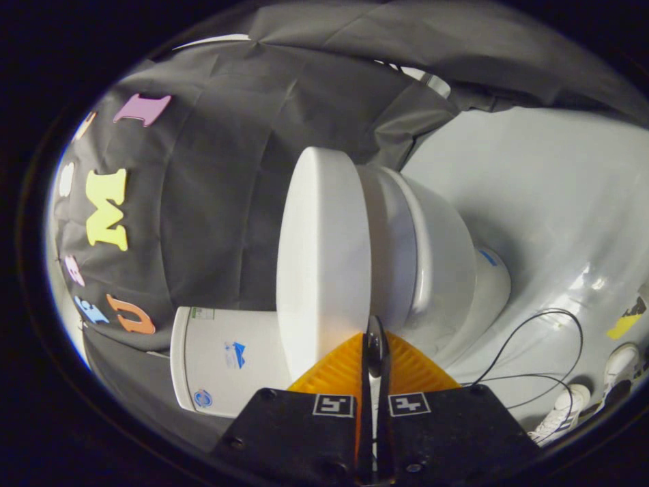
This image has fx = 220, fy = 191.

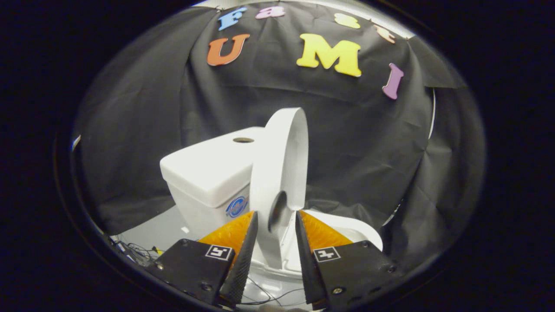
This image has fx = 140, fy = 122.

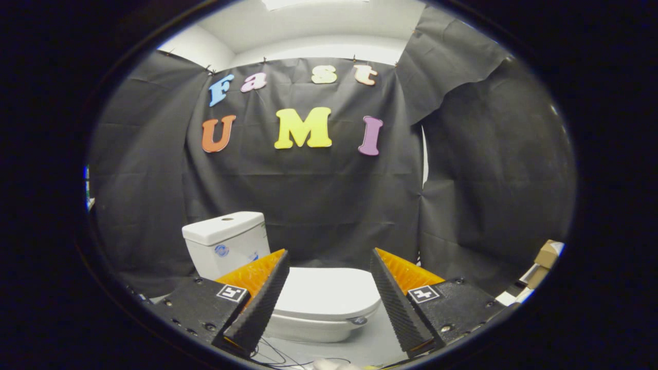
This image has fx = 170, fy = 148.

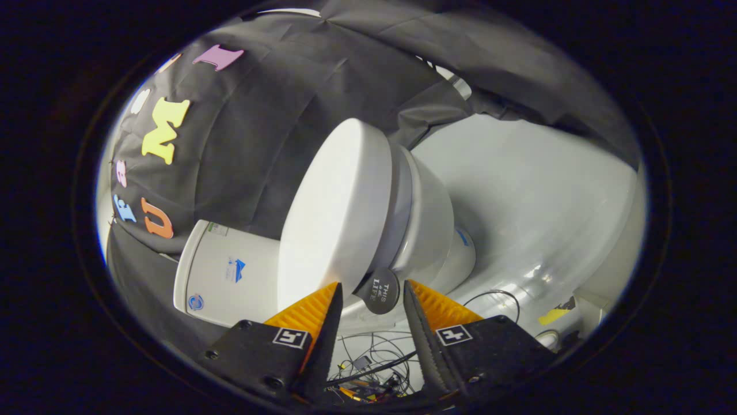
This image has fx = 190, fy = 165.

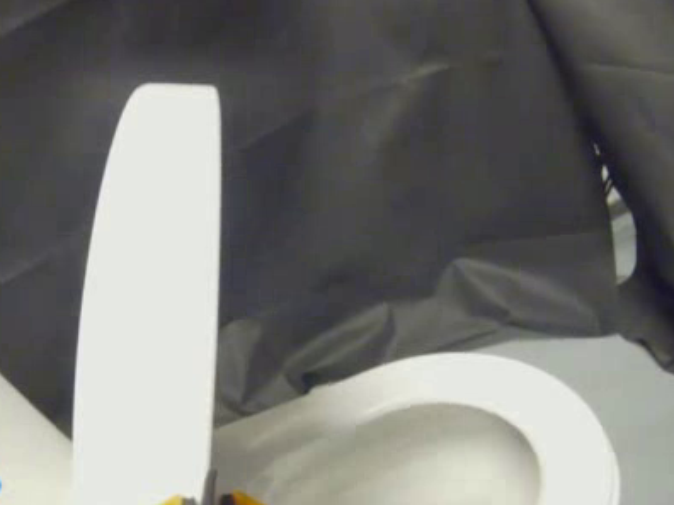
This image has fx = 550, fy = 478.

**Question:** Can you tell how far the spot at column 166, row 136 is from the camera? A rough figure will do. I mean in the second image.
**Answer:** 761 mm

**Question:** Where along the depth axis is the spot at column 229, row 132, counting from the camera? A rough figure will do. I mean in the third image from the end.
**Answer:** 966 mm

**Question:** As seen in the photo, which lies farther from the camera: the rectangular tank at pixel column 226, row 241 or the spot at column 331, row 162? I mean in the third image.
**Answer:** the spot at column 331, row 162

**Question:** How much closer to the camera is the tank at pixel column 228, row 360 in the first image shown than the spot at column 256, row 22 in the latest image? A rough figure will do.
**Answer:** 409 mm

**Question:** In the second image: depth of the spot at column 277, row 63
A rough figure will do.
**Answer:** 655 mm

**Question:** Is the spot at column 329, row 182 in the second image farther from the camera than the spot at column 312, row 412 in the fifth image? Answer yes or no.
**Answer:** yes

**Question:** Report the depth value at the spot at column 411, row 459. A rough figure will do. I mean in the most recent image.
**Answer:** 492 mm

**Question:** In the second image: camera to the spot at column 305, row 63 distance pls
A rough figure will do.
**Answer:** 620 mm

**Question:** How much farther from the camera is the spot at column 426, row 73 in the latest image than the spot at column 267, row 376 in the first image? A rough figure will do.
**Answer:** 537 mm

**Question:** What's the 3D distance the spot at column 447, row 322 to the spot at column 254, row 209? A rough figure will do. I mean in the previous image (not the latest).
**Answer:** 1074 mm

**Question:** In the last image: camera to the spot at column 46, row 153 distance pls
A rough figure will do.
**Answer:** 755 mm

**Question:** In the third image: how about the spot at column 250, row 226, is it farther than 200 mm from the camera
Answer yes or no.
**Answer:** yes

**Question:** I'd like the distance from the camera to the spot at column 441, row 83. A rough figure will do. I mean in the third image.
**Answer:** 496 mm

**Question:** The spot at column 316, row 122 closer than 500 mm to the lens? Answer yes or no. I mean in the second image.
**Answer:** no

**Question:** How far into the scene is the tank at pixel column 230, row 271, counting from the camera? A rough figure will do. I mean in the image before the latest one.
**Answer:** 341 mm

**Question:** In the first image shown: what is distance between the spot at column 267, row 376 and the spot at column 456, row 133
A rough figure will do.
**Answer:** 930 mm

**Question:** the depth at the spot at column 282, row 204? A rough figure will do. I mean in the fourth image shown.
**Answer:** 950 mm

